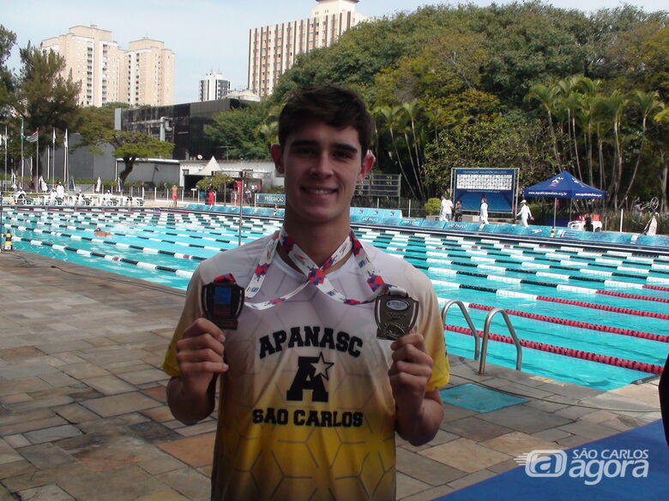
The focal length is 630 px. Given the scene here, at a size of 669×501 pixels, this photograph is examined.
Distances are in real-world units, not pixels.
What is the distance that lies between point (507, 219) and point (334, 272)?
90.2 feet

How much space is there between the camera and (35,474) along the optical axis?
3521 millimetres

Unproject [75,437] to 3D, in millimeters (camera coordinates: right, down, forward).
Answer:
(-1668, 1206, 4090)

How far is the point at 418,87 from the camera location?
36.9 metres

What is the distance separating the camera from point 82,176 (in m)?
58.8

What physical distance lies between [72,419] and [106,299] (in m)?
4.94

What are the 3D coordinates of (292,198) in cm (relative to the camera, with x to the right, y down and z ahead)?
(-11, -14, 169)

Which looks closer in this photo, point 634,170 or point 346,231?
point 346,231

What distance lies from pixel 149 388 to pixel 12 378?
119cm

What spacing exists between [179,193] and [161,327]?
147ft

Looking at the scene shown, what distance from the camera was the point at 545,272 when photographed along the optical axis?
15023 millimetres

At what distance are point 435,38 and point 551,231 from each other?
1862 centimetres

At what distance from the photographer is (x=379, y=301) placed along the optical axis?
59.1 inches

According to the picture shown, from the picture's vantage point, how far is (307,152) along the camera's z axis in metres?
1.71

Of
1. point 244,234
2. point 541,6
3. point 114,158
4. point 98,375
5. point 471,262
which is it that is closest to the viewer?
point 98,375

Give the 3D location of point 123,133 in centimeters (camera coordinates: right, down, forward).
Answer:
(-1654, -920, 4962)

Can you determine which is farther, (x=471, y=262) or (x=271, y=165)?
(x=271, y=165)

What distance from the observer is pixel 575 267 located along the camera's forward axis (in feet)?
52.3

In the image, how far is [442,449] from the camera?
4199 mm

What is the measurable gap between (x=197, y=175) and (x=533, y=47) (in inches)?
1180

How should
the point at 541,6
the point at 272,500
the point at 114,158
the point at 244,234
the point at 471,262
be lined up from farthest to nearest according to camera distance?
the point at 114,158 > the point at 541,6 > the point at 244,234 > the point at 471,262 > the point at 272,500

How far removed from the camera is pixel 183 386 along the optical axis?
160 centimetres

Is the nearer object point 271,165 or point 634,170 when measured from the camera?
point 634,170
